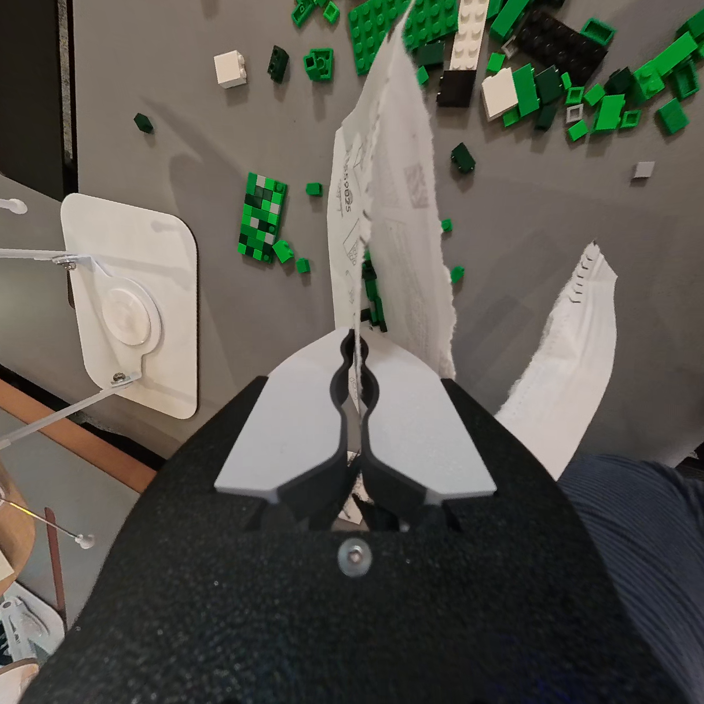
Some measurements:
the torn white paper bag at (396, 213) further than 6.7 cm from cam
Yes.
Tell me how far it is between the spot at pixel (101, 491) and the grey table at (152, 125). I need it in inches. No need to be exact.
Approx. 16 in.
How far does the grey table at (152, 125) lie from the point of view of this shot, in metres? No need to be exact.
Approx. 0.25 m.
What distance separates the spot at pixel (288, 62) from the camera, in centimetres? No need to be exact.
Approx. 21 cm.
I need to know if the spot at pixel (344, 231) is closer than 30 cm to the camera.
Yes.
